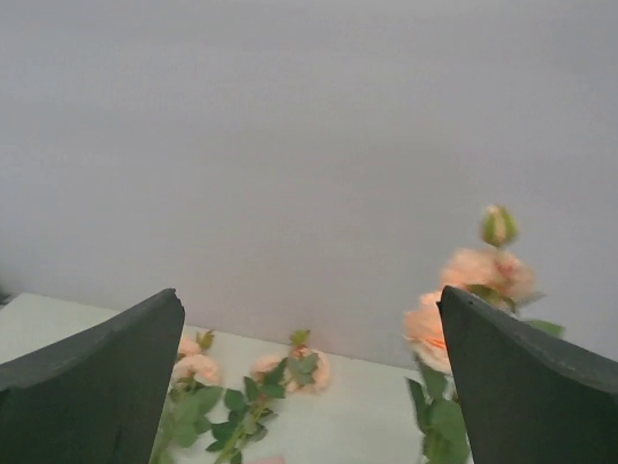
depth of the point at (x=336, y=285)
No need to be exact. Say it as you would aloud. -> seventy-two centimetres
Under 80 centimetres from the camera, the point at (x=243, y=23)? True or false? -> true
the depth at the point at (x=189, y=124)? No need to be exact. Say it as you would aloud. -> sixty-four centimetres
